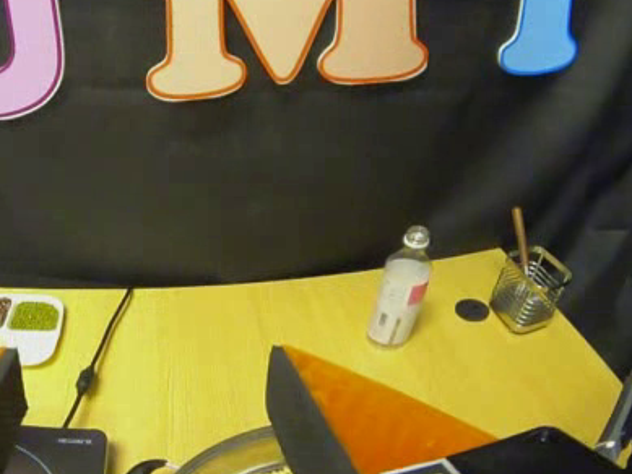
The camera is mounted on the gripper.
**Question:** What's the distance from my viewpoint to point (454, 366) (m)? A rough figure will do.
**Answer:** Maybe 0.64 metres.

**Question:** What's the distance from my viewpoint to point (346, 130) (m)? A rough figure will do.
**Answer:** Maybe 0.63 metres.

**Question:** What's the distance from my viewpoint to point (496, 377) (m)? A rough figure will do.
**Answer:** Maybe 0.62 metres.

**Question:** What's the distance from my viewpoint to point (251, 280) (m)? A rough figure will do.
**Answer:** Maybe 0.76 metres.

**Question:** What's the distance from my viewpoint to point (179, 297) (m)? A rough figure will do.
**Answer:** Maybe 0.71 metres.

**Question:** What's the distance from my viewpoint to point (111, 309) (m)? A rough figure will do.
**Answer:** Maybe 0.67 metres.

